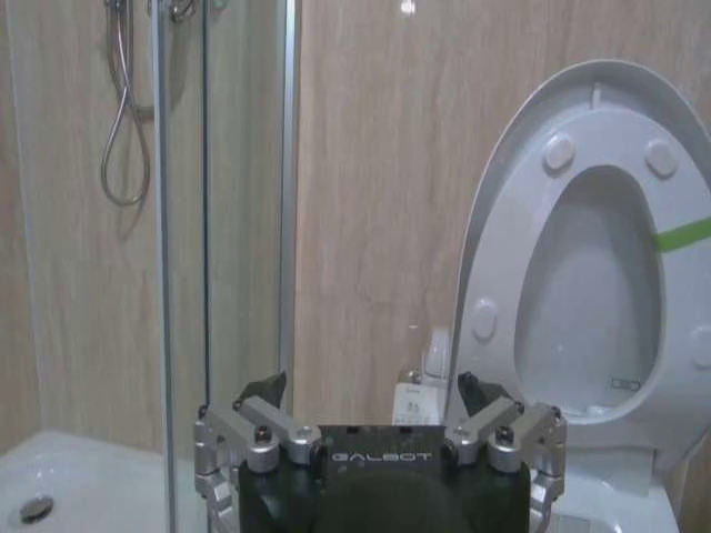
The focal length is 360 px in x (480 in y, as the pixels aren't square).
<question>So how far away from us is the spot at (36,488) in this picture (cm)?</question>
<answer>101.9 centimetres</answer>
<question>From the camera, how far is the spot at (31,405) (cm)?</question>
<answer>115.8 centimetres</answer>
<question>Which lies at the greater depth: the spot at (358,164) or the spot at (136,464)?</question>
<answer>The spot at (136,464)</answer>
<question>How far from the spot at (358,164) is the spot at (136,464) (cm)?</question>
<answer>97.6 centimetres</answer>
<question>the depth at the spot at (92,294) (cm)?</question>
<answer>109.6 centimetres</answer>
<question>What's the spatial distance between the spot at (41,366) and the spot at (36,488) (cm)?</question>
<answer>28.6 centimetres</answer>
